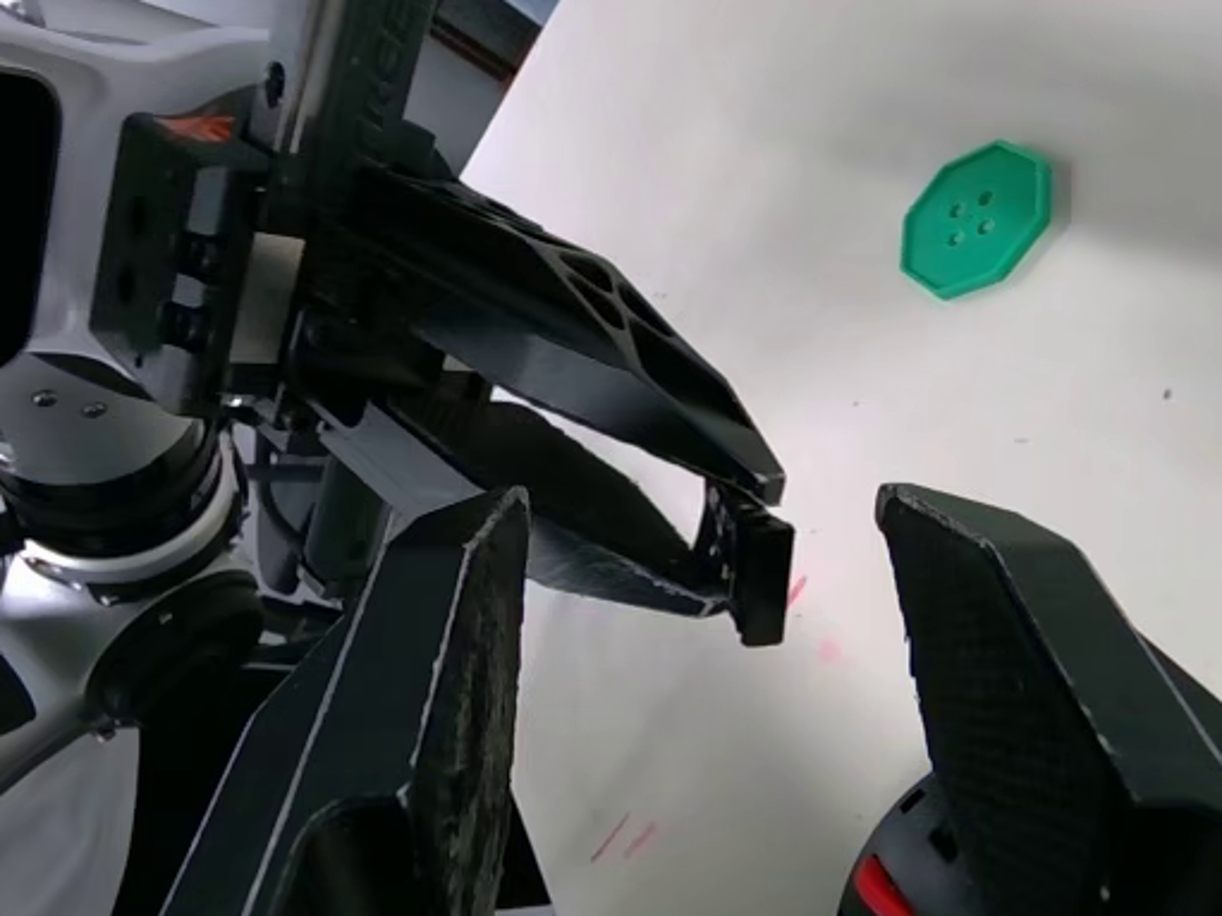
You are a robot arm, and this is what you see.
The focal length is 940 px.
Please check if the green disc's width goes beyond 3.1 cm.
Options: Yes | No

Yes

